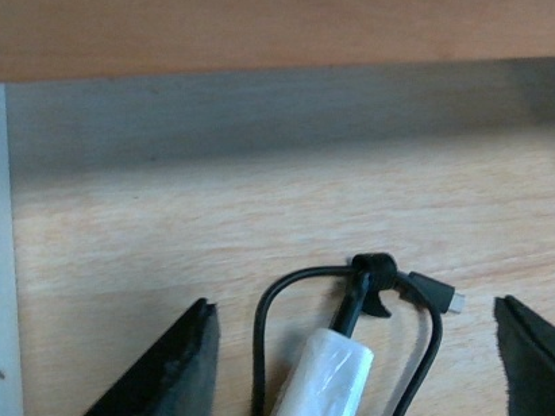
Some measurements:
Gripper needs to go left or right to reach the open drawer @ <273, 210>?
Left.
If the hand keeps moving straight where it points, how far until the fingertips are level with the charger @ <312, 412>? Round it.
~4 cm.
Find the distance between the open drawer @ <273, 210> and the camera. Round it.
~25 cm.
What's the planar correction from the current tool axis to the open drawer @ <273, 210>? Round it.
2 cm left, 6 cm down.
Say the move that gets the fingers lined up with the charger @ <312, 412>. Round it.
1 cm left, 7 cm down.
